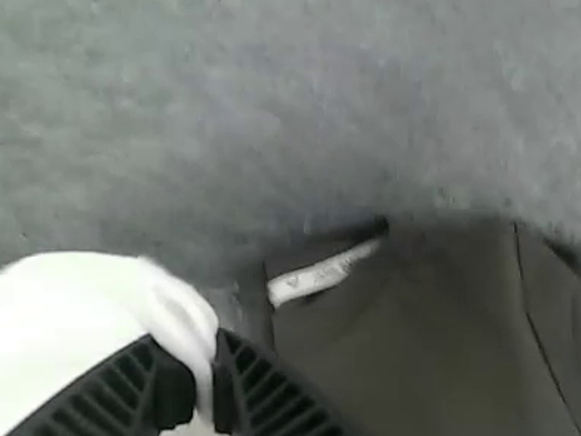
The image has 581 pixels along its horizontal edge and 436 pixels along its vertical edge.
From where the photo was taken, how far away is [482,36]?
0.374 m

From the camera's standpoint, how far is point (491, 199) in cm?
35.4

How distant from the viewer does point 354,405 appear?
294 millimetres

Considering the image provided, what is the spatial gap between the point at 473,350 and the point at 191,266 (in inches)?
5.18

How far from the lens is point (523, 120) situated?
14.51 inches

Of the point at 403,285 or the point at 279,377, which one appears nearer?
the point at 279,377

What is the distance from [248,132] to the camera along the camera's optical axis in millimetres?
332

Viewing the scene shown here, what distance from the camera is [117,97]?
321 mm

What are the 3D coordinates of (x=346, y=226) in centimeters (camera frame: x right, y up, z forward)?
(2.7, -0.4, 33.2)

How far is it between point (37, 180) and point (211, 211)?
0.082 metres

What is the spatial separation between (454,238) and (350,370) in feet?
0.258

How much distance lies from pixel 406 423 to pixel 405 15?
208 mm

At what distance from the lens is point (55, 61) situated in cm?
31.7

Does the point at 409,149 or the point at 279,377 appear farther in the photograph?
the point at 409,149

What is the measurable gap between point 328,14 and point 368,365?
0.180 meters

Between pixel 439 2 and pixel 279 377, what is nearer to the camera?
pixel 279 377

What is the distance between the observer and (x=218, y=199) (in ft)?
1.054

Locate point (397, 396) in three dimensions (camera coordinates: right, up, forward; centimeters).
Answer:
(4.7, -7.8, 29.9)

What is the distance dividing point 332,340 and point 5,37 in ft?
0.689

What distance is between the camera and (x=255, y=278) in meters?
0.312

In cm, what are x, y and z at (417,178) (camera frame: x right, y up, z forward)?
(6.3, 2.0, 34.7)
